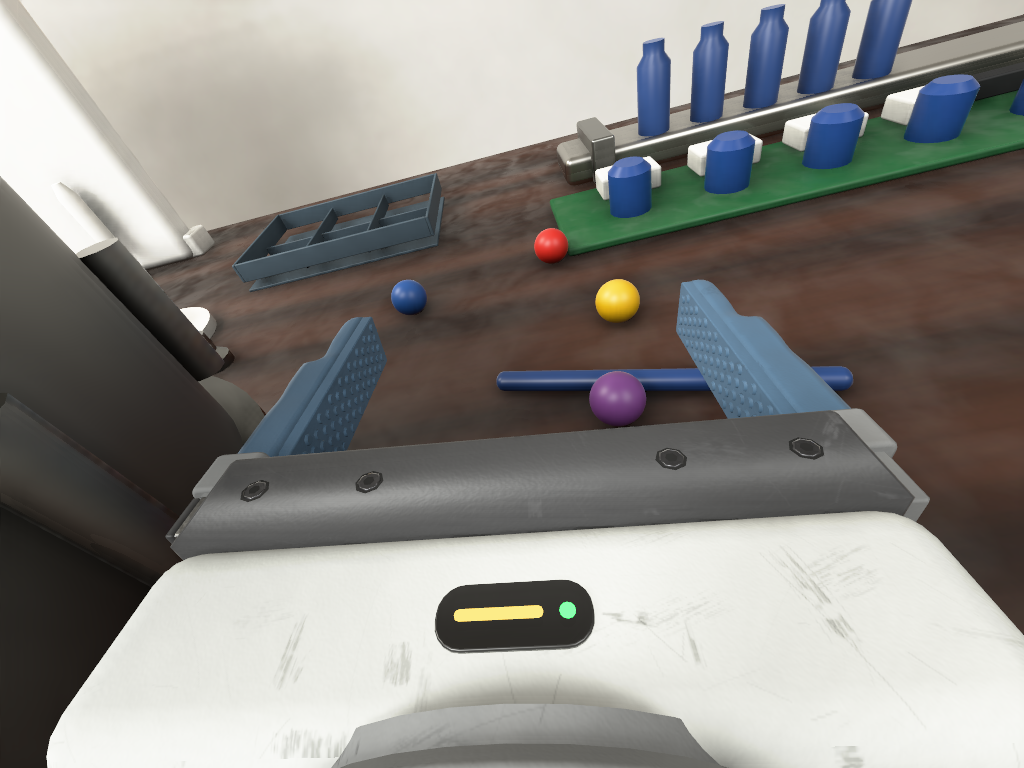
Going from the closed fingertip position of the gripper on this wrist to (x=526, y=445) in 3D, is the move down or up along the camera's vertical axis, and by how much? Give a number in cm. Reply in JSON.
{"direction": "down", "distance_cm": 3.3}

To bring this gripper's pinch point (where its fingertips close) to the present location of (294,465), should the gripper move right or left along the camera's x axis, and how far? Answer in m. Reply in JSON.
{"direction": "left", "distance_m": 0.045}

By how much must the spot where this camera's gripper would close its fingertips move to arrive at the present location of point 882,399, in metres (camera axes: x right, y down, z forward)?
(0.167, 0.030, 0.040)

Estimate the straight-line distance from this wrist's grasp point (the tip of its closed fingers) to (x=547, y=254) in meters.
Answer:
0.207

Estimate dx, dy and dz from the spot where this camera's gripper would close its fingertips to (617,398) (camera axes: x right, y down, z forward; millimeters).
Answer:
(45, 29, 45)

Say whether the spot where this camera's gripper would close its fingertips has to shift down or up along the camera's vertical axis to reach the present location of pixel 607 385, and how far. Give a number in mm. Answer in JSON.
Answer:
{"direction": "down", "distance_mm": 23}

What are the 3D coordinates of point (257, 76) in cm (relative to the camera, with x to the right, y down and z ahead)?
(-47.6, -57.5, 81.4)

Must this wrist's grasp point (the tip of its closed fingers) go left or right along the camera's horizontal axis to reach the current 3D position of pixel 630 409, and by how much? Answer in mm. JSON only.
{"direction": "right", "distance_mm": 52}

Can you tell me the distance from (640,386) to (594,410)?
0.99 inches

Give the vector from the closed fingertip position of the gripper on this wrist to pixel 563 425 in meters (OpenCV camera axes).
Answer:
(0.023, 0.045, 0.071)

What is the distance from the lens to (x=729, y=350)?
0.384 feet

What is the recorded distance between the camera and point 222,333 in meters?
0.407

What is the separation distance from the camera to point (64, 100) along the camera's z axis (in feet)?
1.530

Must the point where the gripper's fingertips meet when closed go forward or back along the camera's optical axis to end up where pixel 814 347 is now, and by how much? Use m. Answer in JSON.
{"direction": "forward", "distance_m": 0.072}

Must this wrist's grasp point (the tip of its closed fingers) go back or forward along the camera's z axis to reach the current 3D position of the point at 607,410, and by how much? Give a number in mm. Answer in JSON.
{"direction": "forward", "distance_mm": 48}

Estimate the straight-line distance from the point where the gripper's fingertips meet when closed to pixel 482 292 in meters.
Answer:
0.203

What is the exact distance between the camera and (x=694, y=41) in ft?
2.700

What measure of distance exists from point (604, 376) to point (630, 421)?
25 mm

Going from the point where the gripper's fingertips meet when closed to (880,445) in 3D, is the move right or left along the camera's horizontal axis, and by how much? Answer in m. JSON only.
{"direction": "right", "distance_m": 0.064}
